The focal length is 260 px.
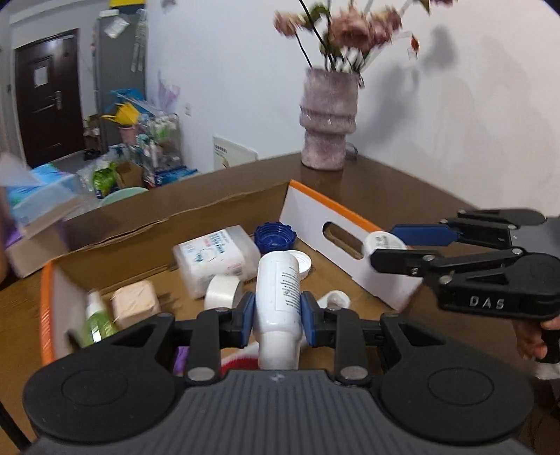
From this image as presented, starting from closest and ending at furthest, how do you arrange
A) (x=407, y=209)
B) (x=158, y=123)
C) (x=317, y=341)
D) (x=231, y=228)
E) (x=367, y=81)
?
(x=317, y=341) → (x=231, y=228) → (x=407, y=209) → (x=367, y=81) → (x=158, y=123)

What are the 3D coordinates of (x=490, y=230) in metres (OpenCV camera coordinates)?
(0.164, -0.002, 0.154)

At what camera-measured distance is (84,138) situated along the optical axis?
9.952 feet

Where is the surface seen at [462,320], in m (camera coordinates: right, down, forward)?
(0.221, 0.105, 0.246)

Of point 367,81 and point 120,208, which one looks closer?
point 120,208

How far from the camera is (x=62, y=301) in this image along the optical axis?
6.86 inches

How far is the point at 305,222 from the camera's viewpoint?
0.347m

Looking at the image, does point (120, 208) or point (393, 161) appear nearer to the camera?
point (120, 208)

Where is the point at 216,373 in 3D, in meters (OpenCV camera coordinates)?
(-0.016, 0.037, 0.060)

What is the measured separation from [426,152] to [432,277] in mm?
585

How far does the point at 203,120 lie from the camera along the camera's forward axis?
4.771 ft

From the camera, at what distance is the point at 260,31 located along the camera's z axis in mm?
859

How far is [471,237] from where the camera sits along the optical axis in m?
0.171

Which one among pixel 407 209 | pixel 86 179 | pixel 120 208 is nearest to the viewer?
pixel 120 208

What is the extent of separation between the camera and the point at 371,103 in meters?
0.648

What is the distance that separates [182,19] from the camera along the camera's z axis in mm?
1250

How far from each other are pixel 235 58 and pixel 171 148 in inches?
38.61

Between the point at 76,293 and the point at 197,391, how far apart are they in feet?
0.836

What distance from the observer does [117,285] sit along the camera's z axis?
0.836 ft

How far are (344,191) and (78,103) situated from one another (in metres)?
4.409

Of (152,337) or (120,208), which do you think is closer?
(152,337)

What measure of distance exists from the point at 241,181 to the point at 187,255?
0.953ft

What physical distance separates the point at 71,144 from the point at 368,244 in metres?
4.628
